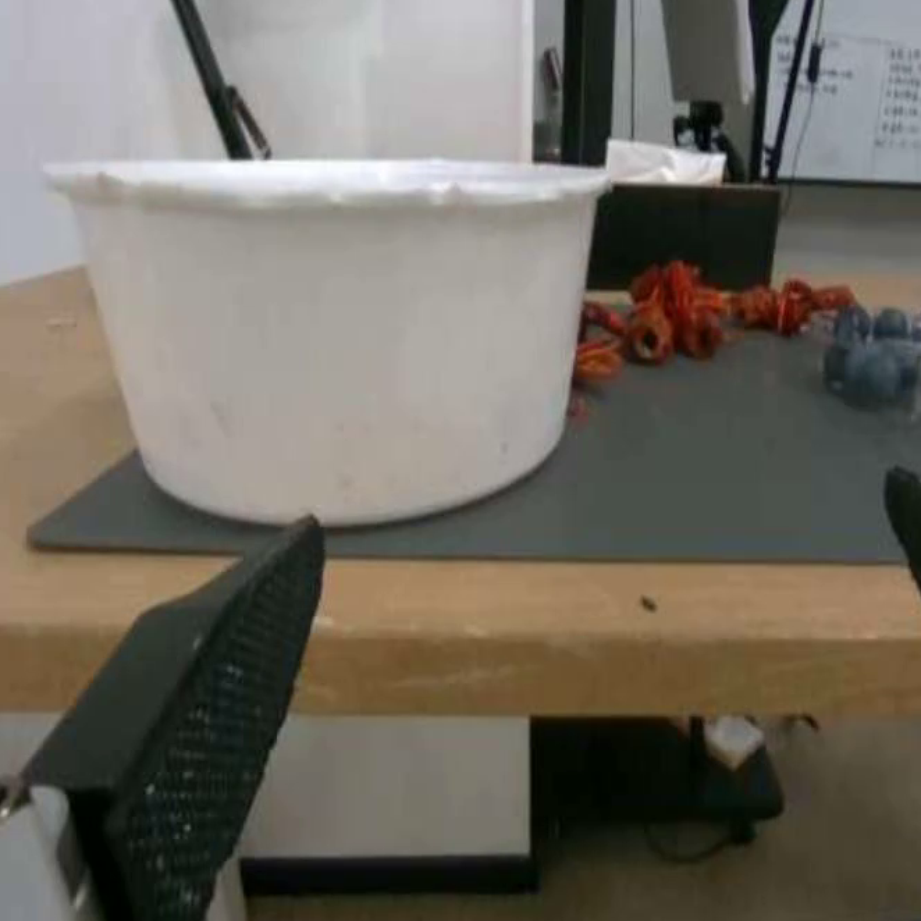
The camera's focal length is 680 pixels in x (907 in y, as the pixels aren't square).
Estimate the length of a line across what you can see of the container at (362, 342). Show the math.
Actual span ≈ 17.5 cm
Opposite edges: (109, 342), (573, 342)
Span in the image = 573 − 109 = 464 px
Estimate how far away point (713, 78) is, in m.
1.39
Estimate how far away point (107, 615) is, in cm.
20.4
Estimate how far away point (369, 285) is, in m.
0.21
